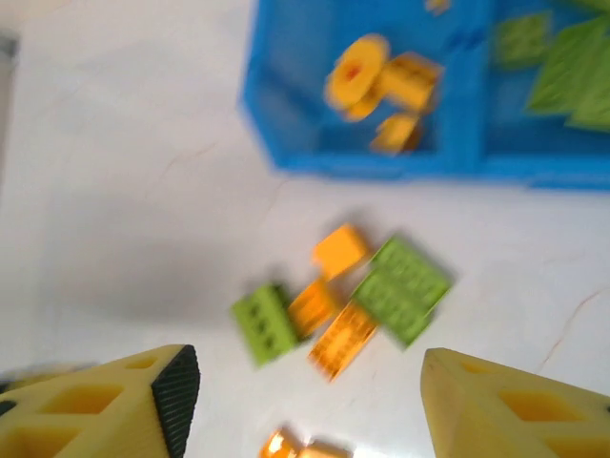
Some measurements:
Input: Is the point at <152, 402> in front of the point at <67, 112>, as seen from the camera? Answer yes or no.
Output: Yes.
Input: Which of these two is further from the camera: the point at <87, 183>, the point at <520, 27>?
Output: The point at <87, 183>, I'd say.
Input: How far away from the viewer does the point at <283, 22> sit? A rough figure will do.
Output: I'd estimate 30 centimetres.
Input: Is the point at <285, 197> farther from the camera than the point at <390, 399>? Answer yes or no.
Output: Yes.
Input: Say how far the point at <520, 27> is from the point at <283, 22>. A rough figure will do.
Output: Roughly 18 centimetres in a straight line.
Input: What's the length of the vector from the point at <67, 112> to the point at <285, 197>? A rough figure will do.
Output: ~43 centimetres
